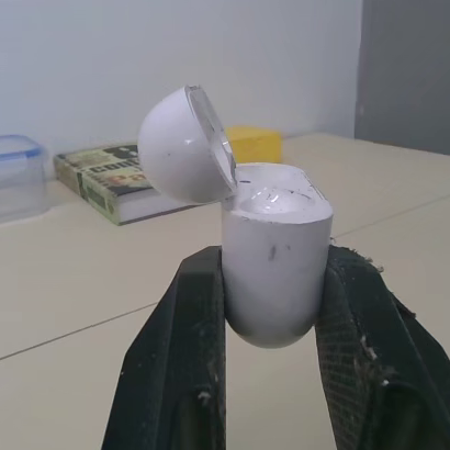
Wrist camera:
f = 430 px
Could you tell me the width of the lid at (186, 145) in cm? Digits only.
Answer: 1.6
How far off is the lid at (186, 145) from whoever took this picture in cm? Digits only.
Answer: 7.1
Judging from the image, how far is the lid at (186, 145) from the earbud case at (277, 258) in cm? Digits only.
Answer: 2.5
